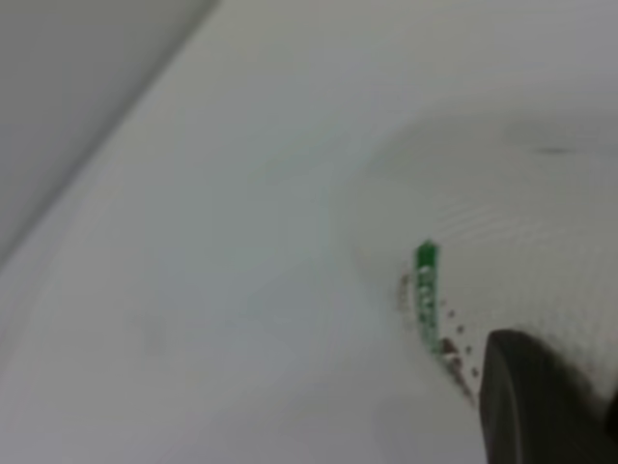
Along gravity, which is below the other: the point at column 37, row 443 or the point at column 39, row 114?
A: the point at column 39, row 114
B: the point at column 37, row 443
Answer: B
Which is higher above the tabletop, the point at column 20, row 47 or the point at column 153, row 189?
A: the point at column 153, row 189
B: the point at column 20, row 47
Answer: B
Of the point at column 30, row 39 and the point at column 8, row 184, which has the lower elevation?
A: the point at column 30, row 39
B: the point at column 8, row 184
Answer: B
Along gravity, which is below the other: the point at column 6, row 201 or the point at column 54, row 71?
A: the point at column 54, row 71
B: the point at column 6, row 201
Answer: B
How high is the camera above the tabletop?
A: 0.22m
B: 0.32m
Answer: A
